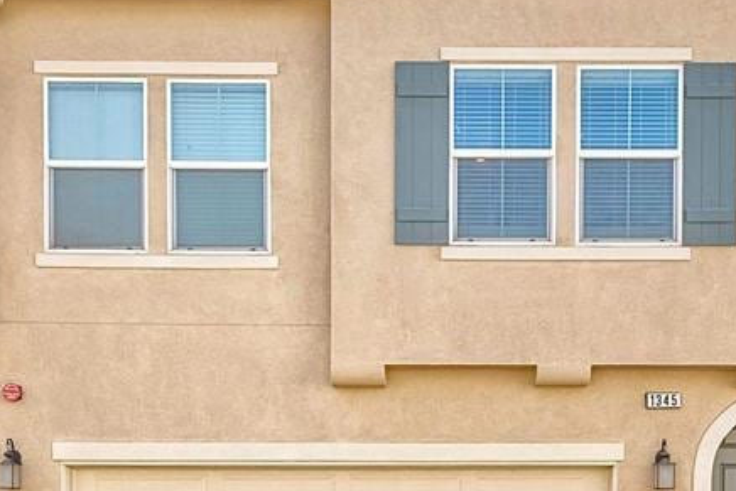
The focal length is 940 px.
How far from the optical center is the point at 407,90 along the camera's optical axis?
8116 mm

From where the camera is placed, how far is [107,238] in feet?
28.6

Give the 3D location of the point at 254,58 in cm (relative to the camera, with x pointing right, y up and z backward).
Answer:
(-96, 162, -860)

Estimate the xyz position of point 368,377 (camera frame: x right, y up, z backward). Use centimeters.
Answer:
(2, -113, -805)

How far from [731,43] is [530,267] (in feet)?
8.42

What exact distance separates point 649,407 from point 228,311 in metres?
3.77

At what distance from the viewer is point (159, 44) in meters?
8.73

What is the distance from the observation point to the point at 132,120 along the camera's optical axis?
8.79 meters

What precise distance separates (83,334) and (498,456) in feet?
12.3

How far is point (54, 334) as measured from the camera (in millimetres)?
8607

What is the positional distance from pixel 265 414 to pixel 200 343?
33.0 inches

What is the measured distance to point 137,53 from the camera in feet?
28.7

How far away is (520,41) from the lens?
807 cm

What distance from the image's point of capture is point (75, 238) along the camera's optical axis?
28.7 feet

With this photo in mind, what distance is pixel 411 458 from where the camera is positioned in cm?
820

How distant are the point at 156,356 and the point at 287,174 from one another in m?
1.95

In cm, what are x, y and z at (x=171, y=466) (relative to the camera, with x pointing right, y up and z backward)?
(-171, -196, -852)

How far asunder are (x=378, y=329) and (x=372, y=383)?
1.66 feet
